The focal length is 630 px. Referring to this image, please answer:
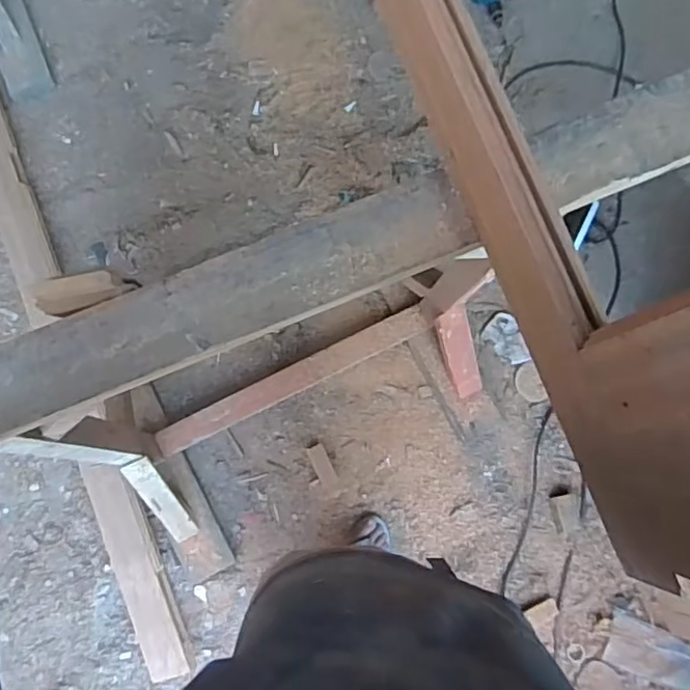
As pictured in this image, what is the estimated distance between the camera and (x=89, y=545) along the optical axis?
1375mm

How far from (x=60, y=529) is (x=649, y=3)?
204.3 centimetres

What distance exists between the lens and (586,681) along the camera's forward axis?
4.687 feet

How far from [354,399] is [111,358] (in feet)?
2.965

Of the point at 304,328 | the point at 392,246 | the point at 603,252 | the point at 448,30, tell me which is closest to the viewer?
the point at 448,30

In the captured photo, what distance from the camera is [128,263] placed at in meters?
1.495

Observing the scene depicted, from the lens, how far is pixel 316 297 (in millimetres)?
628

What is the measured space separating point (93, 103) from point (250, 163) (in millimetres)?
431

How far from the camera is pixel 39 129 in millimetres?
1557

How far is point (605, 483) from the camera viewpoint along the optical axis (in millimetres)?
569

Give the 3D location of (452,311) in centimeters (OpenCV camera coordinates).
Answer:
(21.7, -6.5, 130.9)

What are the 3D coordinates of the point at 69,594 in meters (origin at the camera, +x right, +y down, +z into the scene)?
(-0.622, 0.562, 1.356)

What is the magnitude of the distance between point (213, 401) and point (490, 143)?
3.471ft

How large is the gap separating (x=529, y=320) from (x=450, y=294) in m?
0.701

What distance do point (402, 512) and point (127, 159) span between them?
3.590ft

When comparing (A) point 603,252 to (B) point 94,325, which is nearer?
(B) point 94,325

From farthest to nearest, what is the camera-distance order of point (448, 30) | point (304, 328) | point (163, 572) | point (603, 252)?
point (603, 252) > point (304, 328) > point (163, 572) > point (448, 30)

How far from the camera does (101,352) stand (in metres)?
0.612

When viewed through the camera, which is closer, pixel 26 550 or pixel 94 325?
pixel 94 325

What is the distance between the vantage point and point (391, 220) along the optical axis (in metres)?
0.639

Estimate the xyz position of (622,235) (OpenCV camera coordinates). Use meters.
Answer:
(0.698, -0.275, 1.663)

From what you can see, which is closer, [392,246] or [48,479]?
[392,246]

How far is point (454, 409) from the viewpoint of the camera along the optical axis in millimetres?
1458
